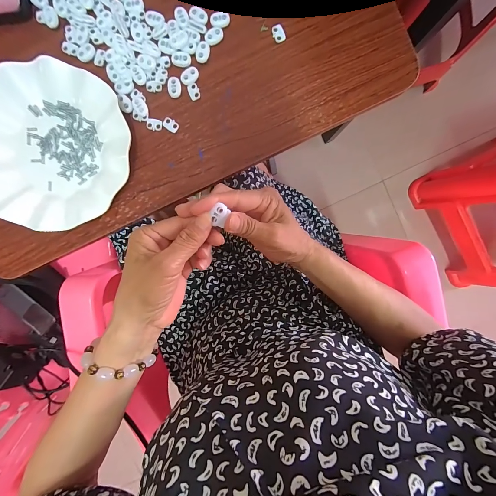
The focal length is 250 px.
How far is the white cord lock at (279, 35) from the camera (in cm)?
29.7
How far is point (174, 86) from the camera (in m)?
0.297
